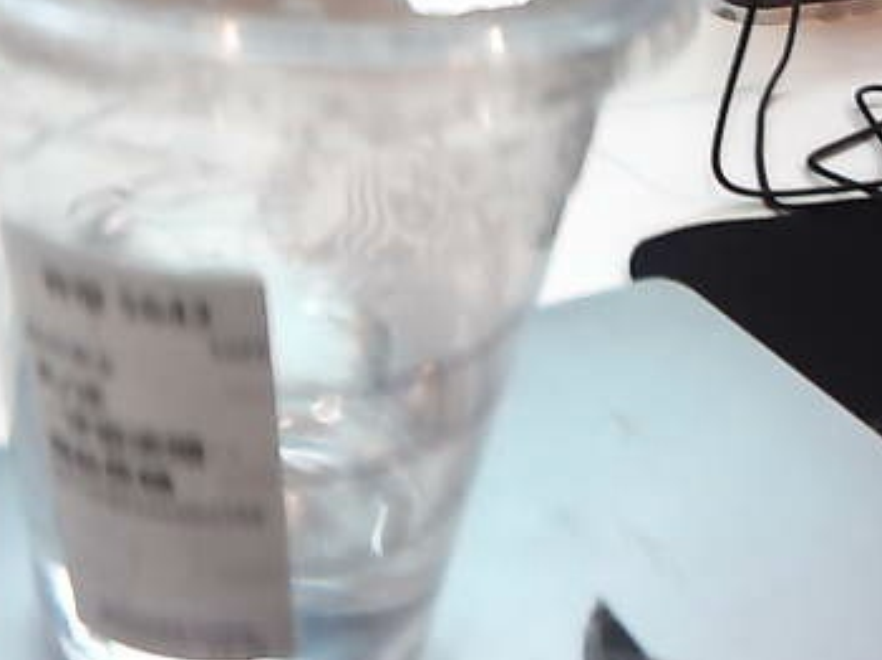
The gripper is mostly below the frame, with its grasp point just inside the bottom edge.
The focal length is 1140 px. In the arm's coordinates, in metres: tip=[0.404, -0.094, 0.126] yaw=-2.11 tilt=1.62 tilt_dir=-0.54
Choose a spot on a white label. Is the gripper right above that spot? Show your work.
White label: pixel (154, 462)
Spot straight below the gripper: below the image
Error right in the image ≈ -0.018 m
Error up in the image ≈ 0.039 m
Image right, in the arm's axes = (cos(yaw), sin(yaw)) = (cos(-2.11), sin(-2.11)) = (-0.513, -0.858)
Image up, in the arm's axes = (-sin(yaw), cos(yaw)) = (0.858, -0.513)
Move = error right × image right + error up × image up = -0.018 × (-0.513, -0.858) + 0.039 × (0.858, -0.513) = (0.043, -0.005) m
Goal = tip + move = (0.404, -0.094) + (0.043, -0.005) = (0.447, -0.099) m
Distance to move = √(0.043² + (-0.005)²) = 0.043 m
Lined up (within 0.02 m)? 0.043 ≥ 0.02, so no
